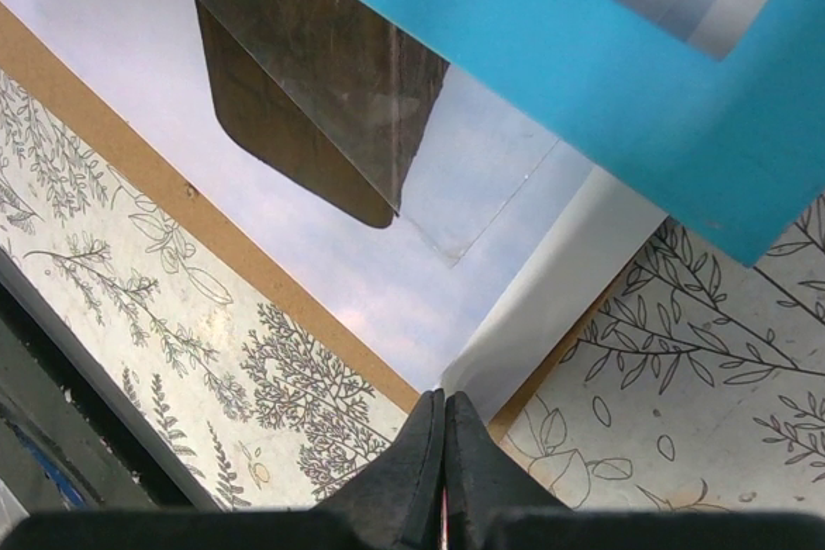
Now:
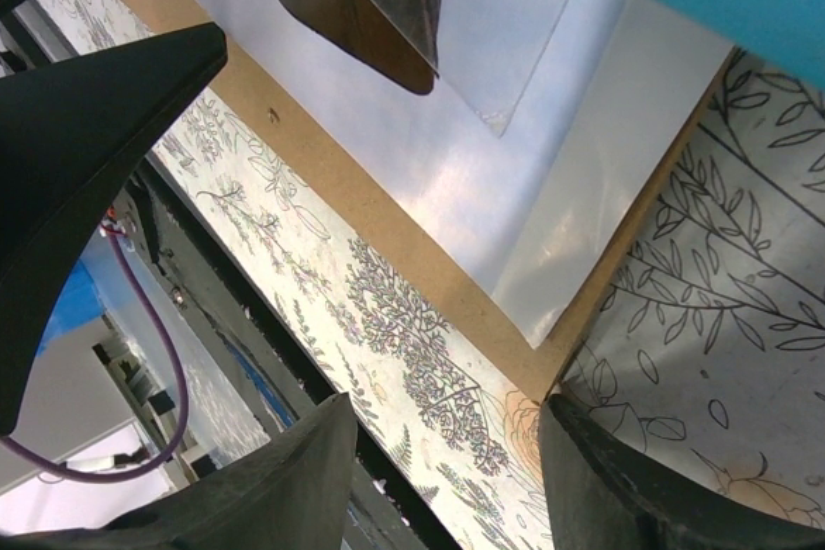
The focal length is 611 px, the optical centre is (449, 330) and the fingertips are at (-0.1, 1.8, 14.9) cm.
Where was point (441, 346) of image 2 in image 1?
[361, 413]
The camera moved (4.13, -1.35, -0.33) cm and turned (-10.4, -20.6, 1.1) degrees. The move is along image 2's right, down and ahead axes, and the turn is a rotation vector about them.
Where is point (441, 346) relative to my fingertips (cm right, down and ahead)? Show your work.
Match in image 1: (361, 413)
Lens distortion: small
Corrected for the turn = (361, 413) rotated by (10.4, 20.6, -1.1) degrees = (584, 300)
Shift in x = 584 - 441 = 143 px
Pixels from centre = 584 - 449 = 135 px
Depth = (focal length · move right - pixels from centre · move ahead) / shift = (611 · 4.13 - 135 · (-0.33)) / 143 = (2523.43 - (-44.55)) / 143 = 2567.98 / 143 = 18.0 cm
Right of the camera = (x - centre x) · depth / focal length = (441 - 449) · 18.0 / 611 = -0.2 cm
Down from the camera = (y - centre y) · depth / focal length = (346 - 330) · 18.0 / 611 = 0.5 cm
From the fingertips = (right, down, depth) - fingertips = (-0.2, 0.5, 18.0) - (-0.1, 1.8, 14.9) = (-0.1, -1.3, 3.1) cm
Between the fingers? no
